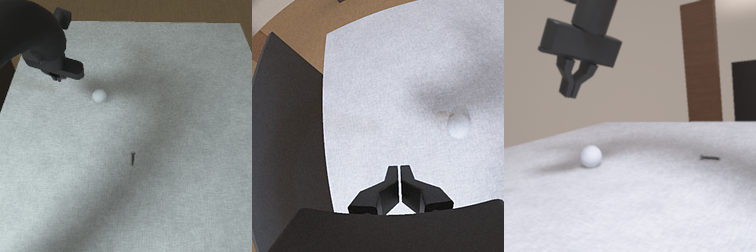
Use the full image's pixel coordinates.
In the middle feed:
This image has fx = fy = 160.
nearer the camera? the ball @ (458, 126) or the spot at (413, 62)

The ball @ (458, 126) is the nearer one.

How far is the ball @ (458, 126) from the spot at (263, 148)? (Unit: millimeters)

approx 416 millimeters

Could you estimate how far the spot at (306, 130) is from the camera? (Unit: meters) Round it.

Depth: 0.49 meters.

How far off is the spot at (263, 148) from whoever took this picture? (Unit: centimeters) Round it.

About 32 centimeters from the camera.

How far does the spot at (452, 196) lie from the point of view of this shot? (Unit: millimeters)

I'd estimate 226 millimeters.

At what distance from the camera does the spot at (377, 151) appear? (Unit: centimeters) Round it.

Approximately 29 centimeters.

